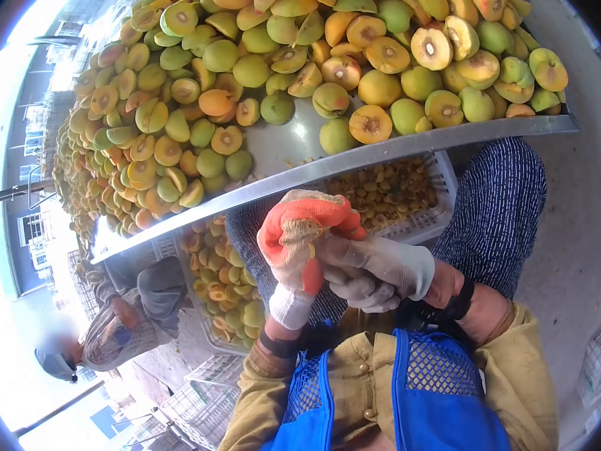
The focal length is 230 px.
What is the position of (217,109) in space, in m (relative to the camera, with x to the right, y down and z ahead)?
(-0.140, -0.195, 0.336)

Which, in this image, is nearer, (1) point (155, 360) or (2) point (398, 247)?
(2) point (398, 247)

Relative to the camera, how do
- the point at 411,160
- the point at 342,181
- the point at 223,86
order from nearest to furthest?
the point at 223,86
the point at 411,160
the point at 342,181

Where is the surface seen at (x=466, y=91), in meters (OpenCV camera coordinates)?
(0.218, -0.179, 0.206)

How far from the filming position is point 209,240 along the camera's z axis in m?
0.69

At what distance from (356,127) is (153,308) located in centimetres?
79.3

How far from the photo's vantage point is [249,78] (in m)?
0.30

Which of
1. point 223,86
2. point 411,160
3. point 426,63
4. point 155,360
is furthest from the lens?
point 155,360

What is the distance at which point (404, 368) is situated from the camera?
162 millimetres

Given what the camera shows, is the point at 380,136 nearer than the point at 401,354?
No

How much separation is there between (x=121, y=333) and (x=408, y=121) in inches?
38.99

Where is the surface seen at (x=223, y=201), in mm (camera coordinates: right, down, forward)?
(-131, -41, 377)

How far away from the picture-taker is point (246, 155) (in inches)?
15.29

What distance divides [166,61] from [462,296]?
0.56m

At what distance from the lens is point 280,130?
481 mm

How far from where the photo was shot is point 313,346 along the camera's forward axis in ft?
1.06

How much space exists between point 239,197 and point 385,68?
293 millimetres

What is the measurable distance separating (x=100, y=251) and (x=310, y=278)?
46.41 inches

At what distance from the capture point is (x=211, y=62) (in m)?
0.27

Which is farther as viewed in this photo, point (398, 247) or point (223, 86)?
point (223, 86)

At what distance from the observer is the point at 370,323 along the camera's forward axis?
0.33 meters

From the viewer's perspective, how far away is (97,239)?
2.805 feet

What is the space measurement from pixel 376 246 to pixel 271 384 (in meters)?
0.26
